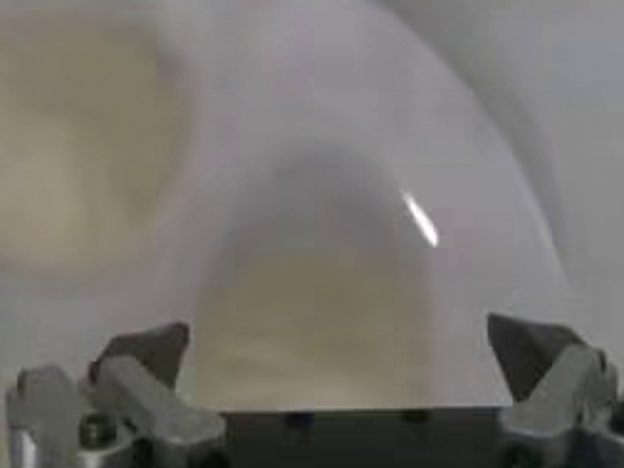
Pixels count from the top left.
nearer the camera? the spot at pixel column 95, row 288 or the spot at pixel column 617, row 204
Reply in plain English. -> It looks like the spot at pixel column 95, row 288 is nearer.
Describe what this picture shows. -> A blurry close-up shows an open grey gripper over a white, round-edged dish, with two pale beige rounded shapes in view.
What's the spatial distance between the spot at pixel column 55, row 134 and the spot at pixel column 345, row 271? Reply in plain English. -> It's about 10.9 cm.
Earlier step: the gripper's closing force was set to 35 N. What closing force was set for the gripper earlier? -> 35 N
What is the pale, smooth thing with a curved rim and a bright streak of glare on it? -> It looks like a white plate or shallow dish.
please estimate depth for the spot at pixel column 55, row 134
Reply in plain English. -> 27.0 cm from the camera.
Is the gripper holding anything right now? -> No, its jaws are open and nothing is gripped between them.
